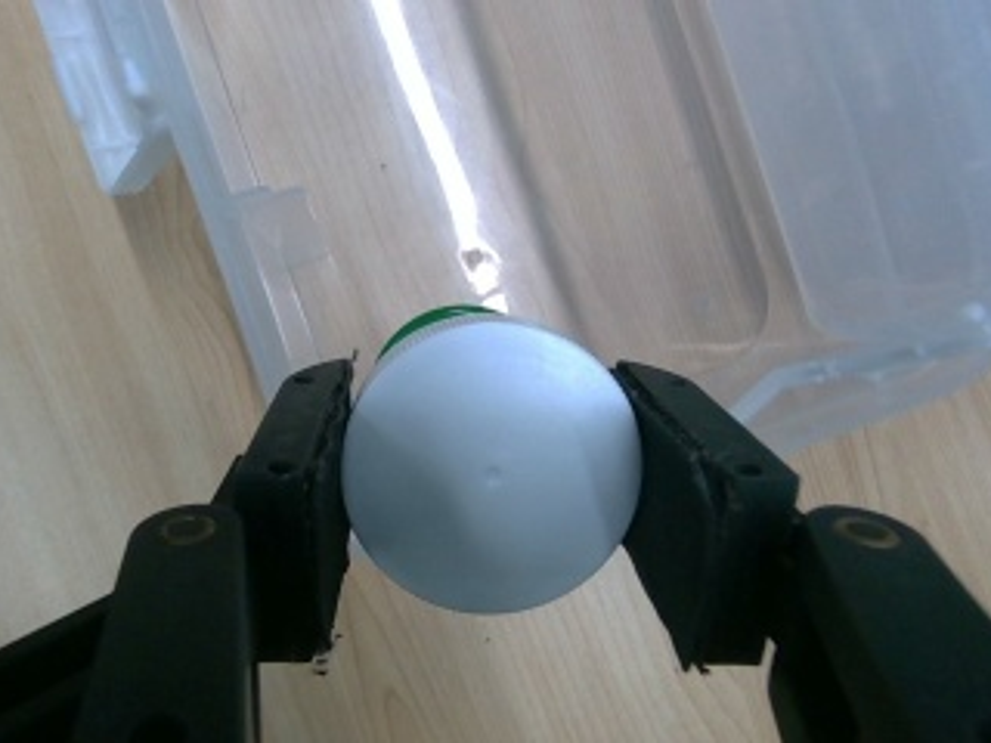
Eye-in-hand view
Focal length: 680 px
1. The small round white plastic disc at (x=490, y=456) — how wide is it in reality in millimetres?
38 mm
2. Which is closer to where the photo was taken from, the white container at (x=750, y=187) or the small round white plastic disc at (x=490, y=456)?
the small round white plastic disc
